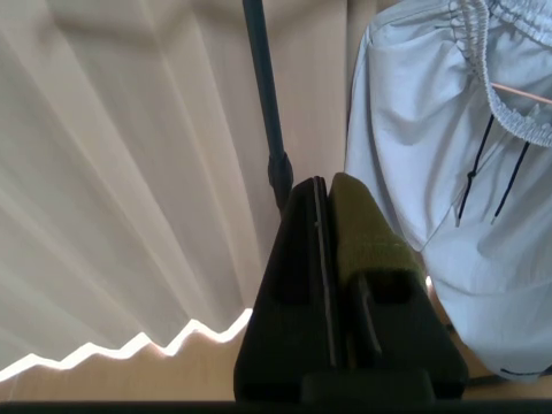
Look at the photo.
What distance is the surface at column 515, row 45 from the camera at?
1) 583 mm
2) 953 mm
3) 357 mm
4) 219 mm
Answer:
3
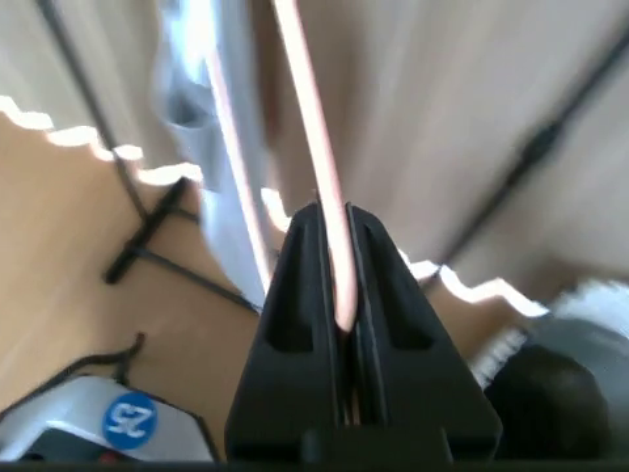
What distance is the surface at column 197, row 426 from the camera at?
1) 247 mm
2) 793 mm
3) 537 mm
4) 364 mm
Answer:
2
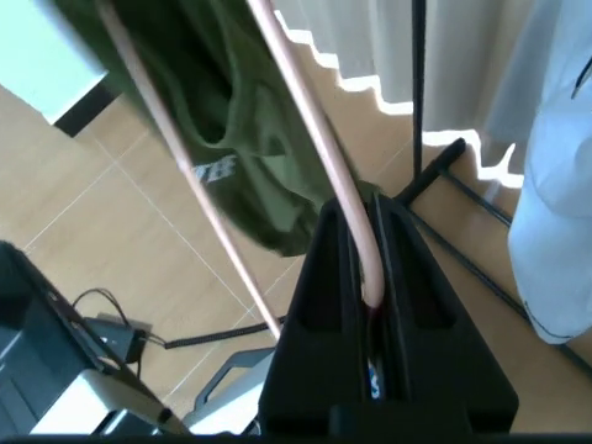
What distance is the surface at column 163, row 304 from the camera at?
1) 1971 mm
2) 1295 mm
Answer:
2
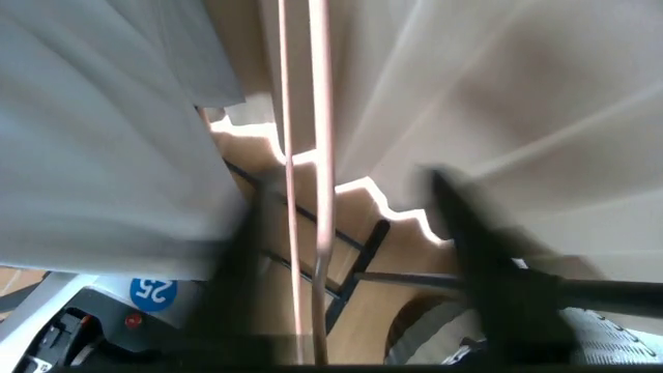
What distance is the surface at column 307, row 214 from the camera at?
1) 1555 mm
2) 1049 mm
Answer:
2
